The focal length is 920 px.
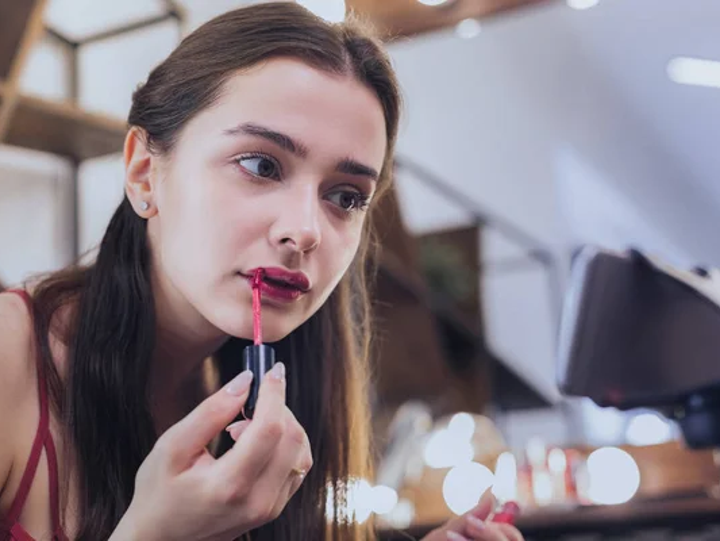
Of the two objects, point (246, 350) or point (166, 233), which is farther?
point (166, 233)

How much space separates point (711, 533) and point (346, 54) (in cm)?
135

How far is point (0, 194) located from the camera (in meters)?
2.58

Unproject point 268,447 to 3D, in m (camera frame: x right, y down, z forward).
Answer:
(-0.08, 0.15, 0.80)

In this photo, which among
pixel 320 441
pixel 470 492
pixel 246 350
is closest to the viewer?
pixel 246 350

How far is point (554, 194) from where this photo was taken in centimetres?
662

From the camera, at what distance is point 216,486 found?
793 millimetres

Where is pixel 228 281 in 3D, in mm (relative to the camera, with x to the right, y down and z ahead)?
(-144, 13, 1014)

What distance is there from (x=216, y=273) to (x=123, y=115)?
6.19ft

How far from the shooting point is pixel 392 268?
12.3 ft

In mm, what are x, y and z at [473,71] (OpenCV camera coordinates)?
(765, -1344, 6243)

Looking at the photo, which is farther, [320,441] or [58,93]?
[58,93]

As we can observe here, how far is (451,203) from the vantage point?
5.82 metres

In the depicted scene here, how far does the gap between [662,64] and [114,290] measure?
5.37 metres

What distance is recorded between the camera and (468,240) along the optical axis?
464 centimetres

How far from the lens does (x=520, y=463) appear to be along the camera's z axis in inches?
116

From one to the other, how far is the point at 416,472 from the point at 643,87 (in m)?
3.97

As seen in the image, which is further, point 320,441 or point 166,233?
point 320,441

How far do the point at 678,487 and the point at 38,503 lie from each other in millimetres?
1848

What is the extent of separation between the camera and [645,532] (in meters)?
1.97

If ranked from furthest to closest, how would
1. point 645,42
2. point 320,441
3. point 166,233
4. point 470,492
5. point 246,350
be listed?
point 645,42
point 470,492
point 320,441
point 166,233
point 246,350

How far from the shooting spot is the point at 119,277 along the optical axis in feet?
3.87

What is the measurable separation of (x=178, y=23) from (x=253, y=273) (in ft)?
5.99
